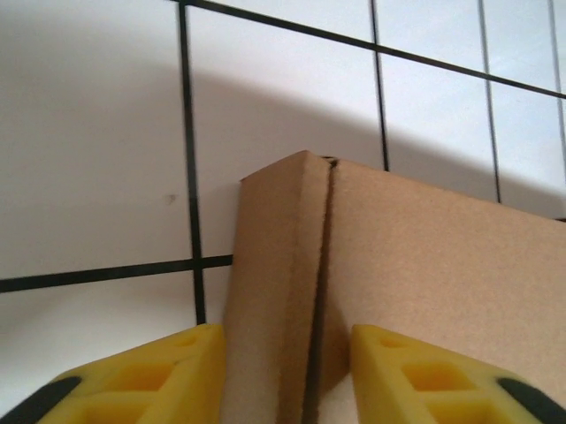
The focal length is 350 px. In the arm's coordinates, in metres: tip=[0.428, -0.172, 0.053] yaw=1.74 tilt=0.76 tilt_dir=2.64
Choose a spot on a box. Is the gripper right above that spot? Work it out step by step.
Box: at (347, 243)
Where the gripper would land: (286, 341)
Gap right in the image: about 0.014 m
Gap up in the image: about 0.026 m
Image right, in the arm's axes = (cos(yaw), sin(yaw)) = (cos(1.74), sin(1.74)) = (-0.168, 0.986)
Image up, in the arm's axes = (-sin(yaw), cos(yaw)) = (-0.986, -0.168)
Move = gap right * image right + gap up * image up = 0.014 * (-0.168, 0.986) + 0.026 * (-0.986, -0.168) = (-0.028, 0.009) m
Goal = tip + move = (0.428, -0.172) + (-0.028, 0.009) = (0.400, -0.163) m
Length of the move = sqrt((-0.028)^2 + 0.009^2) = 0.029 m
Lined up (within 0.02 m)? 0.029 >= 0.02, so no
